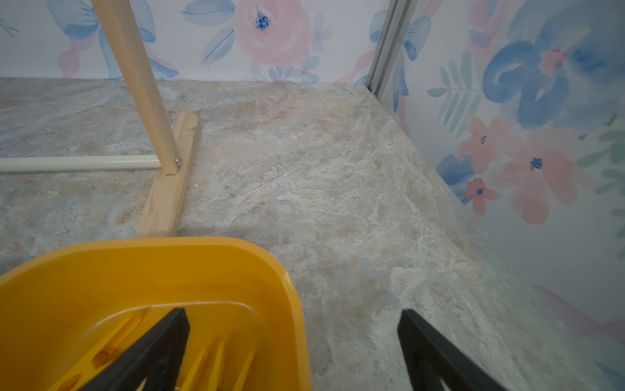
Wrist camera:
Prompt: What lateral offset do the fingertips have to make up to be aligned with the yellow tub near (88, 287) (inches)? A rough figure will do. Write numbers in words.
Response: Left five inches

